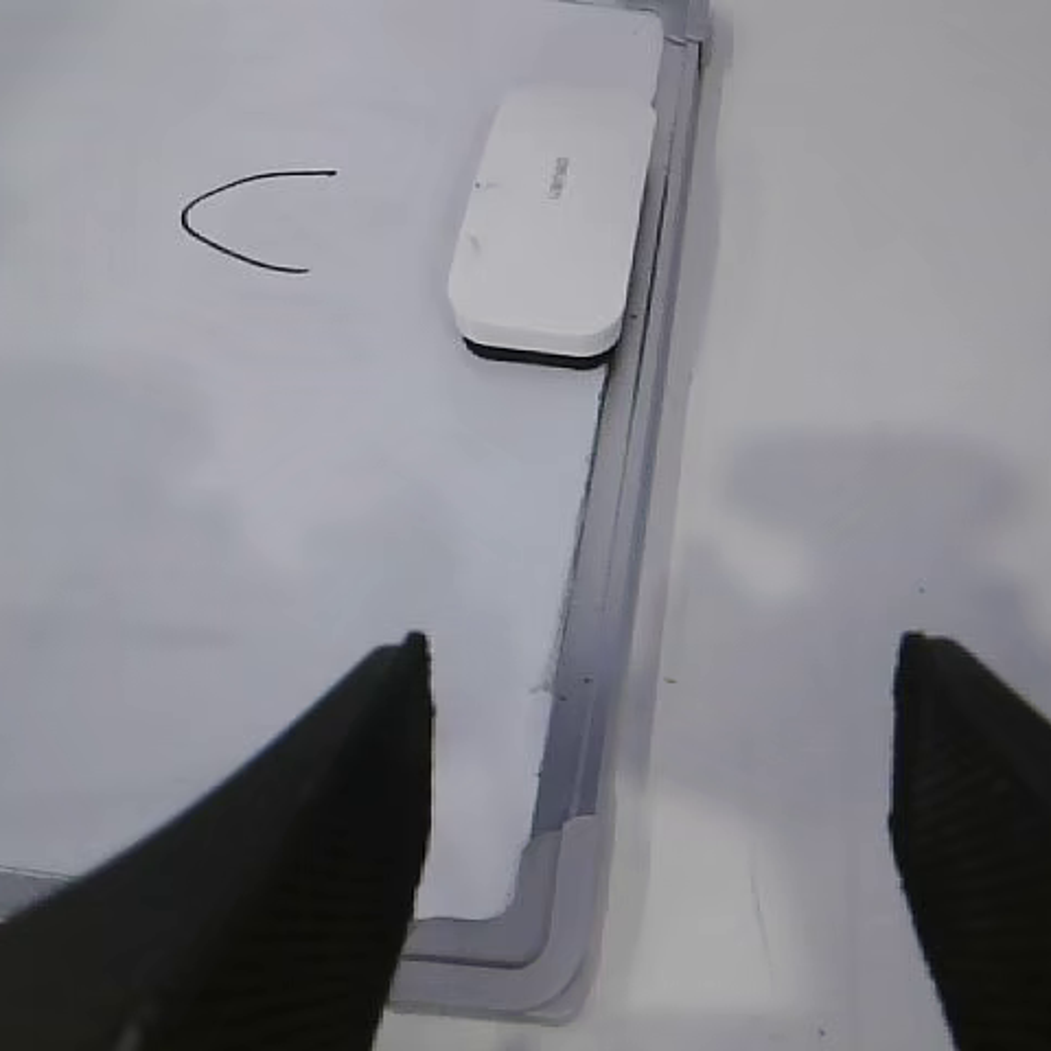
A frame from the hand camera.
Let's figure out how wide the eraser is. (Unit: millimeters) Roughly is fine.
It's about 61 millimeters across.
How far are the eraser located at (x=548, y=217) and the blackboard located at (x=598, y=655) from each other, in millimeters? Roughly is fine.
About 158 millimeters.
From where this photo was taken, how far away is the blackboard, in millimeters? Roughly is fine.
322 millimeters.
